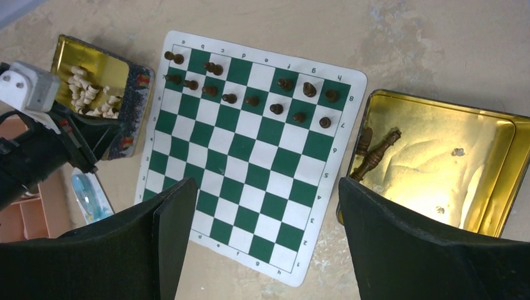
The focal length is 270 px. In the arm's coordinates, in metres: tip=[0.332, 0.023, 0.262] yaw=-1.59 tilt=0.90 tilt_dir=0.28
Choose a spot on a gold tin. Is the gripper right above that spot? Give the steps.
Gold tin: pixel (449, 171)
Spot straight below the gripper: (331, 156)
Gap right in the picture ≈ 0.146 m
Gap up in the picture ≈ -0.017 m
Picture right, in the arm's axes = (cos(yaw), sin(yaw)) = (cos(-1.59), sin(-1.59)) = (-0.019, -1.000)
Picture up, in the arm's axes = (-sin(yaw), cos(yaw)) = (1.000, -0.019)
Move = gap right · picture right + gap up · picture up = 0.146 · (-0.019, -1.000) + (-0.017) · (1.000, -0.019) = (-0.020, -0.146) m
Target = tip + move = (0.332, 0.023) + (-0.020, -0.146) = (0.312, -0.123) m
Distance to move = √((-0.020)² + (-0.146)²) = 0.147 m
Lined up (within 0.02 m)? 0.147 ≥ 0.02, so no
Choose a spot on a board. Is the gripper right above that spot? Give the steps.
Board: pixel (260, 159)
Spot straight below the gripper: (331, 156)
Gap right in the picture ≈ -0.106 m
Gap up in the picture ≈ -0.006 m
Picture right, in the arm's axes = (cos(yaw), sin(yaw)) = (cos(-1.59), sin(-1.59)) = (-0.019, -1.000)
Picture up, in the arm's axes = (-sin(yaw), cos(yaw)) = (1.000, -0.019)
Move = gap right · picture right + gap up · picture up = -0.106 · (-0.019, -1.000) + (-0.006) · (1.000, -0.019) = (-0.004, 0.106) m
Target = tip + move = (0.332, 0.023) + (-0.004, 0.106) = (0.328, 0.129) m
Distance to move = √((-0.004)² + 0.106²) = 0.106 m
Lined up (within 0.02 m)? 0.106 ≥ 0.02, so no
